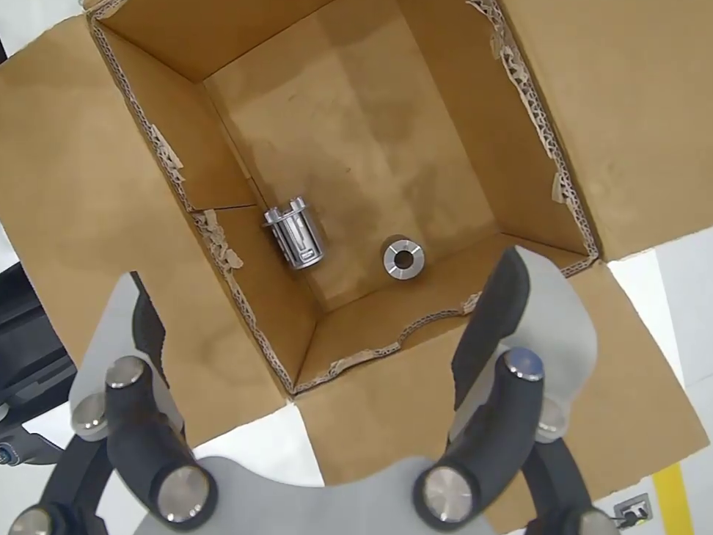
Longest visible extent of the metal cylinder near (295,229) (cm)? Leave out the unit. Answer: 5.9
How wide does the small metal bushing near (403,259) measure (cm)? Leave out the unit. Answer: 3.9
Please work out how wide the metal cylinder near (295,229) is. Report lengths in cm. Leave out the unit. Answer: 4.0
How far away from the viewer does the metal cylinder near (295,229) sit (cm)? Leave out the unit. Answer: 34.7
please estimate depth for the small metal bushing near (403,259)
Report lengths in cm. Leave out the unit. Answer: 34.4
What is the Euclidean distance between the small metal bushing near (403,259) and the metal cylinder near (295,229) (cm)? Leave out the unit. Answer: 10.8
